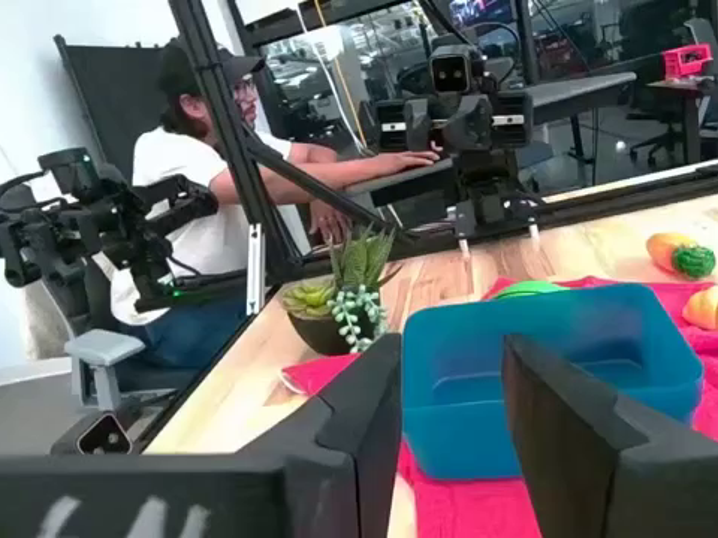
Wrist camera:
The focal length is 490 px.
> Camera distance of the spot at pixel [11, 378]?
Roughly 2919 mm from the viewpoint.
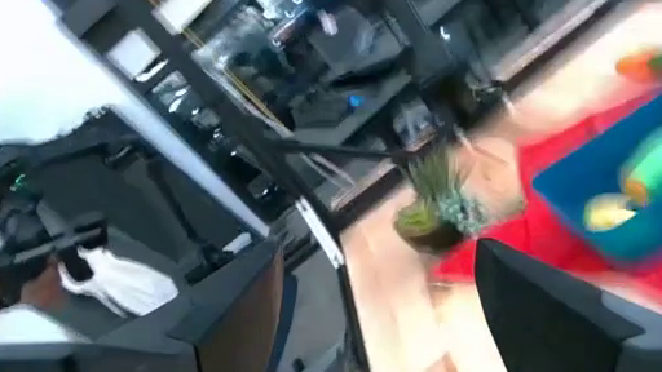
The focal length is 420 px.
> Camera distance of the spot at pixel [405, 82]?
Roughly 1217 mm from the viewpoint.
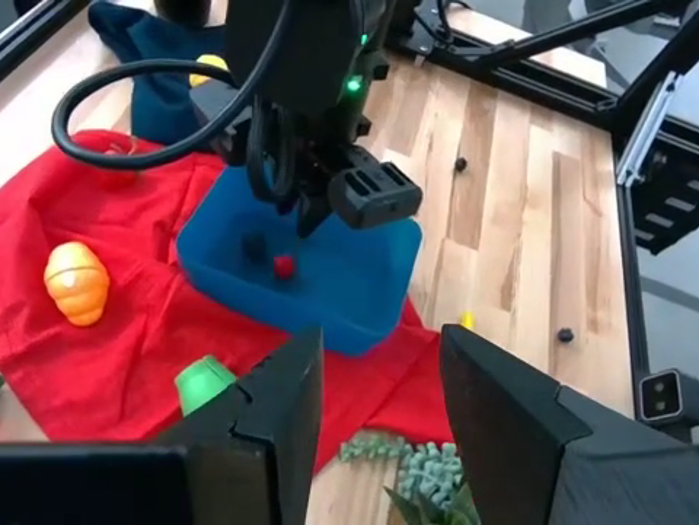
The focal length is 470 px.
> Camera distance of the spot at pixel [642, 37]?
Roughly 2241 mm from the viewpoint.
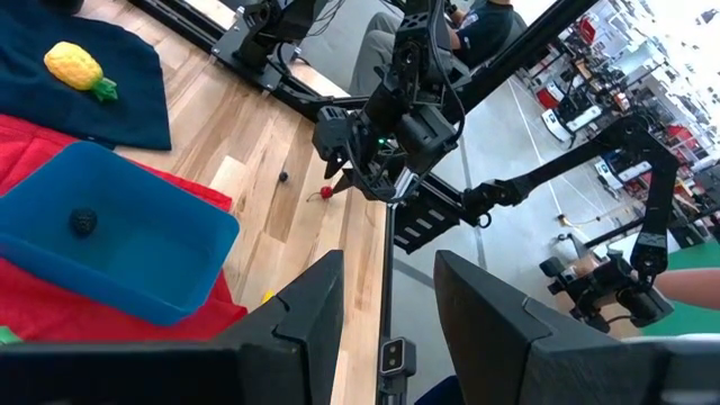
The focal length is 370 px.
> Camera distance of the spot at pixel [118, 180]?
Roughly 399 mm from the viewpoint.
